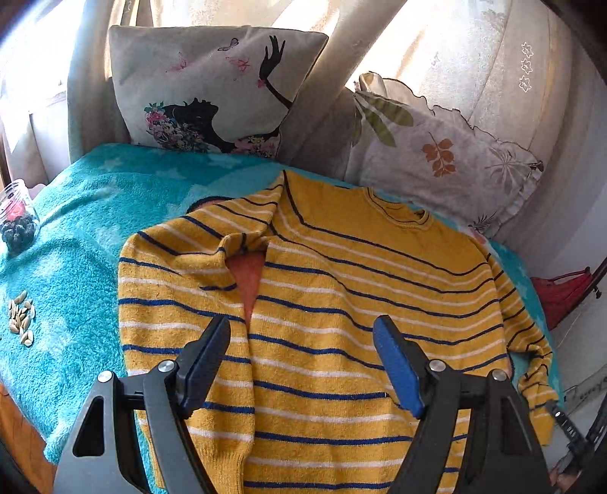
<question>Let me know whether pixel (139, 241) is farther from the camera than 500 mm.
1) Yes 2) No</question>
<answer>2</answer>
<question>Let me know whether pixel (202, 92) is farther from the camera than 100 mm.
1) Yes 2) No</question>
<answer>1</answer>
<question>Let me know whether pixel (117, 257) is farther from the camera than 390 mm.
1) No 2) Yes</question>
<answer>1</answer>
<question>Let me know whether pixel (275, 134) is farther from the camera than 900 mm.
1) No 2) Yes</question>
<answer>1</answer>
<question>Let me know whether pixel (398, 214) is farther from the camera than 200 mm.
1) No 2) Yes</question>
<answer>2</answer>
